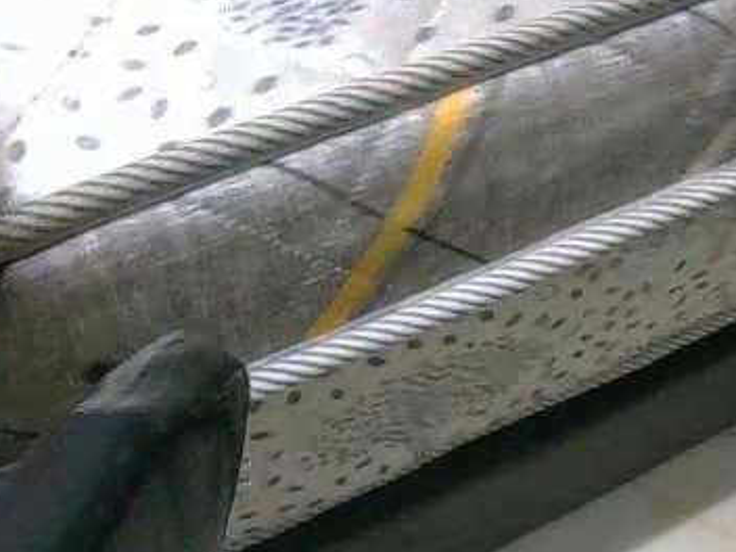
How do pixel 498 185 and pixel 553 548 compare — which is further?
pixel 553 548

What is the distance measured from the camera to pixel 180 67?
0.863 ft

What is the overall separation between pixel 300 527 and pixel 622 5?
0.853 feet

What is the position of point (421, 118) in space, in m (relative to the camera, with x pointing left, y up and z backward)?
(-0.016, 0.046, -0.256)

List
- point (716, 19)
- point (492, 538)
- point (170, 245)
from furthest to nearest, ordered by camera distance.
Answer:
point (492, 538)
point (716, 19)
point (170, 245)

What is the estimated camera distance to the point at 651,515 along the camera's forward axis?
0.589 metres

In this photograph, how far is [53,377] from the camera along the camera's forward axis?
242 millimetres

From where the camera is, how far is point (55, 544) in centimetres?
6.0

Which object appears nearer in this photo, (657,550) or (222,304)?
(222,304)

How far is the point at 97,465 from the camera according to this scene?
0.068 metres

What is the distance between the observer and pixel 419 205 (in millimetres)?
261

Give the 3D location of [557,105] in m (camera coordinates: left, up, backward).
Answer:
(-0.060, 0.053, -0.265)

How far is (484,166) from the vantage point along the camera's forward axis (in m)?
0.264

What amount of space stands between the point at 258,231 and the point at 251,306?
0.024m

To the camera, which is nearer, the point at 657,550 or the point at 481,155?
the point at 481,155

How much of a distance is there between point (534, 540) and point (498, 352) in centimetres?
31.9

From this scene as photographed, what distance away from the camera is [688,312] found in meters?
0.375

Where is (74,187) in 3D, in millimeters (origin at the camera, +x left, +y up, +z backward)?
(77, 23, -236)

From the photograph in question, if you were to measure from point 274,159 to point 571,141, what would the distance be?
9.5 cm

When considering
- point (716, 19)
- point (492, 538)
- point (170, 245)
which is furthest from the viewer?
point (492, 538)

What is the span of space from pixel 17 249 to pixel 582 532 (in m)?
0.472

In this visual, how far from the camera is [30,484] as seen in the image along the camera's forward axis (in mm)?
67

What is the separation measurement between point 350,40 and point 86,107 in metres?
0.079
